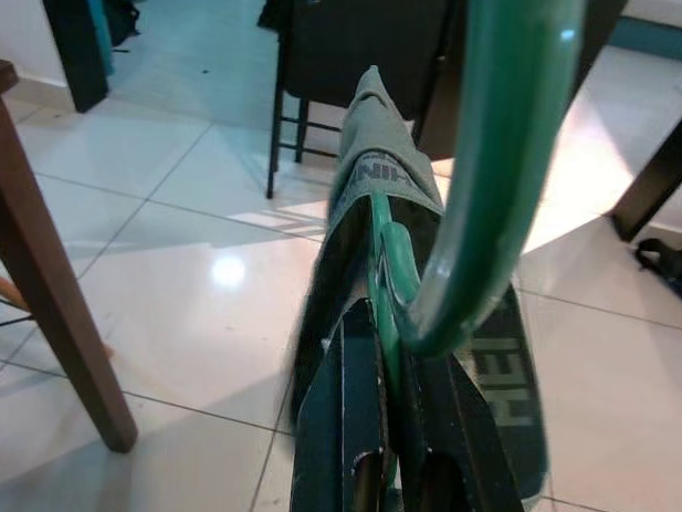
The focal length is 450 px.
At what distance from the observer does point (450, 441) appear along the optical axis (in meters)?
0.07

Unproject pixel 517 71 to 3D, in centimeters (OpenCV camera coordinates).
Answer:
(2.1, -2.2, 5.4)

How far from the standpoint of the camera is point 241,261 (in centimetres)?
110.9

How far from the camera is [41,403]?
823 millimetres

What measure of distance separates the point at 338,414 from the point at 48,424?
94.2cm

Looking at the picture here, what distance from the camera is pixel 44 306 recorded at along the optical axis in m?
0.49

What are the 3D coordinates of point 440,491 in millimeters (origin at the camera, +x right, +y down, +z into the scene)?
(15, 35, 66)

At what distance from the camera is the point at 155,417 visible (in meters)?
0.83

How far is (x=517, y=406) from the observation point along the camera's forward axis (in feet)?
0.41

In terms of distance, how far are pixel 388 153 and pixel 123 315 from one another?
3.077 feet

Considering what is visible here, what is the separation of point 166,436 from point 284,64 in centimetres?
83.6

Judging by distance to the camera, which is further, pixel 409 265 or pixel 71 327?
pixel 71 327

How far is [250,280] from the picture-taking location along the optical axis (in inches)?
42.17

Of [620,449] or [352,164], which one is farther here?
[620,449]

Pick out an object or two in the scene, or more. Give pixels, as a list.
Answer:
- green hanger (486,162)

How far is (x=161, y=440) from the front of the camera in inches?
31.76

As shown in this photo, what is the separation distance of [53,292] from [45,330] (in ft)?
0.22

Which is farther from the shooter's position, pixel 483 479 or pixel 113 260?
pixel 113 260
